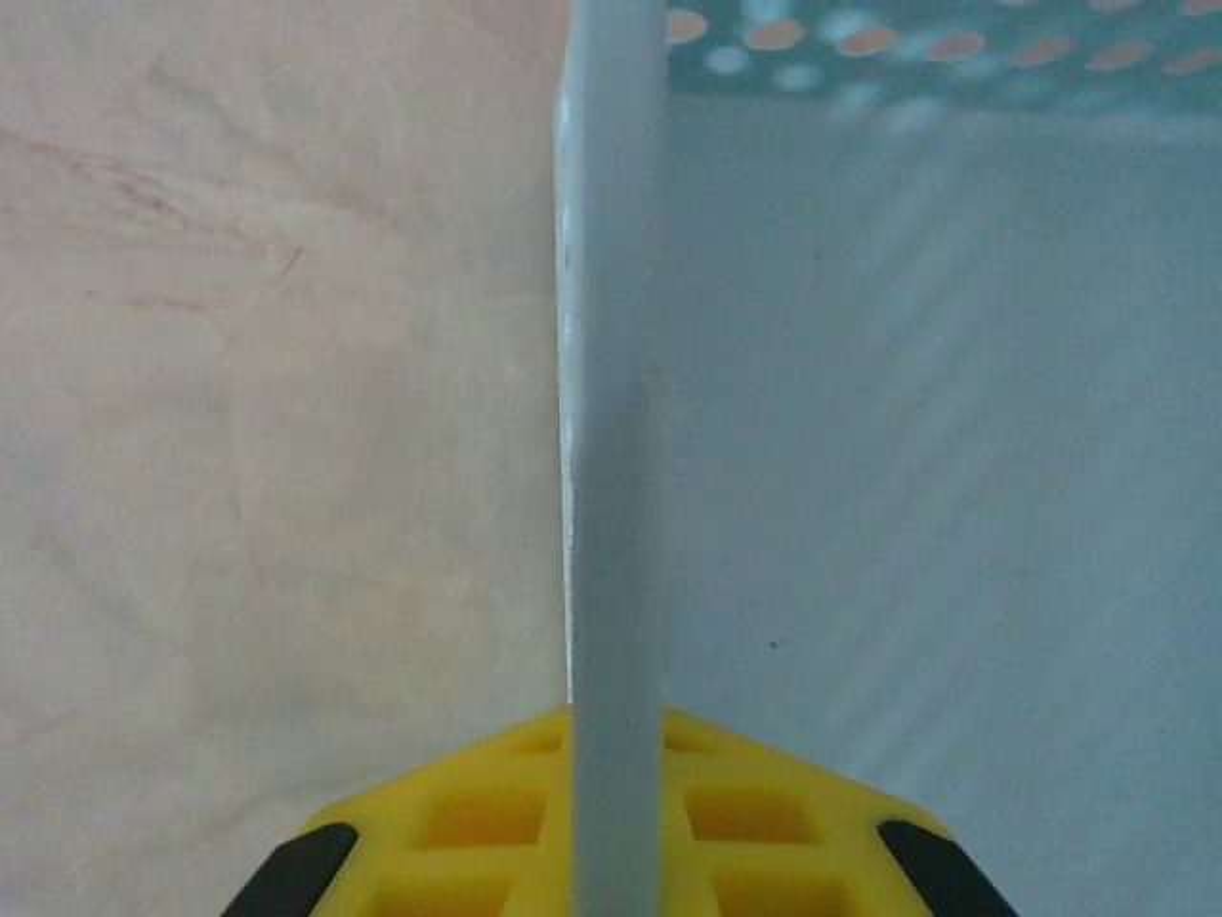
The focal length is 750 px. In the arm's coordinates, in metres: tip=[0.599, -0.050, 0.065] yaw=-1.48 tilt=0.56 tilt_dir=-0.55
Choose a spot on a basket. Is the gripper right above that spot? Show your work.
Basket: pixel (615, 381)
Going straight down, the gripper lands at: (531, 658)
Error right in the picture ≈ -0.013 m (as if seen from straight overhead; perspective puts the point's pixel right of the landing spot)
Error up in the picture ≈ 0.042 m
Picture right, in the arm's axes = (cos(yaw), sin(yaw)) = (cos(-1.48), sin(-1.48)) = (0.091, -0.996)
Picture up, in the arm's axes = (-sin(yaw), cos(yaw)) = (0.996, 0.091)
Move = error right × picture right + error up × picture up = -0.013 × (0.091, -0.996) + 0.042 × (0.996, 0.091) = (0.041, 0.017) m
New position = tip + move = (0.599, -0.050) + (0.041, 0.017) = (0.640, -0.033) m
Distance to move = √(0.041² + 0.017²) = 0.044 m
Lined up (within 0.02 m)? 0.044 ≥ 0.02, so no
